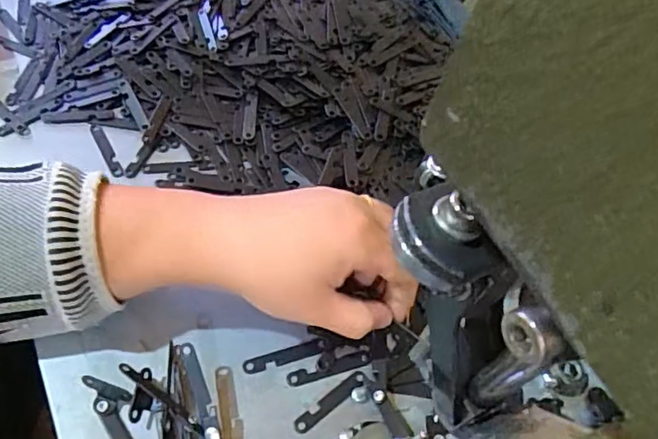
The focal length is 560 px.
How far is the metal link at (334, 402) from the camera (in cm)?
31.9
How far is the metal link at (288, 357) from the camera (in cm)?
33.0
